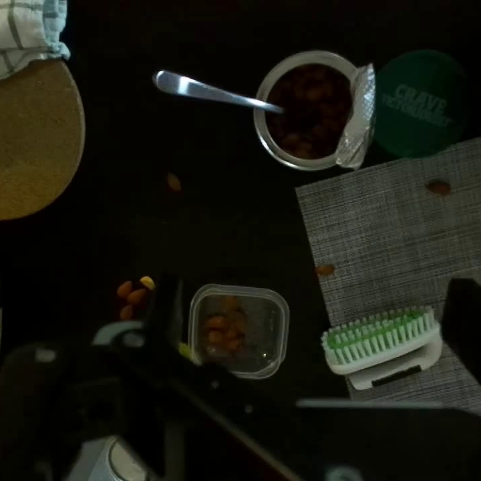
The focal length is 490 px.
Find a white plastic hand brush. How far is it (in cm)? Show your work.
Position in the image: (383, 346)
Opposite edges: (374, 314), (393, 378)
Size in the image = sqrt((393 - 374)^2 + (378 - 314)^2) = 67 px
True size ≈ 6.3 cm
Depth = focal length * true size / size in the image = 490 * 6.3 / 67 = 46.1 cm
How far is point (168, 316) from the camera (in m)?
0.13
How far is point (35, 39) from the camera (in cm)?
38.3
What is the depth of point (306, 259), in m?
0.46
